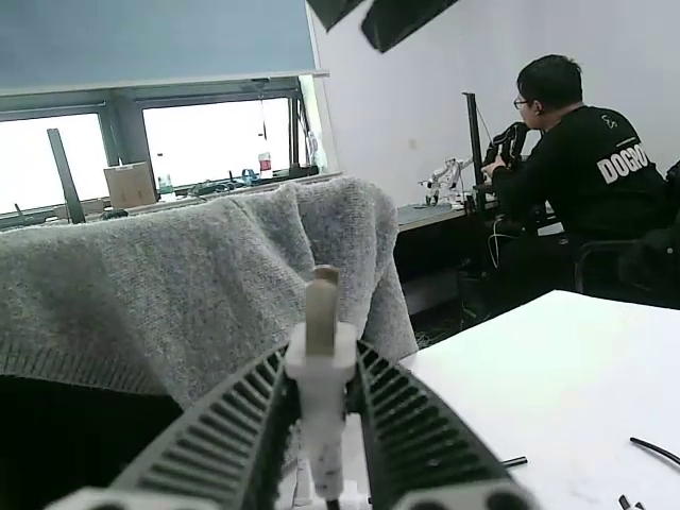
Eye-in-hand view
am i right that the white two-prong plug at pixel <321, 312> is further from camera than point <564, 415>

no

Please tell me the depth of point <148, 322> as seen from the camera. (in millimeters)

Roughly 363mm from the viewpoint.

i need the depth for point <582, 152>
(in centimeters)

Looks like 118.5cm.

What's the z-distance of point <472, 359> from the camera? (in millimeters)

Maybe 502mm.

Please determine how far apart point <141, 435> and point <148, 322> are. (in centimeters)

Straight line: 15.9cm.

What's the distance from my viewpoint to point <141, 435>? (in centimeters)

I'd estimate 45.8cm.

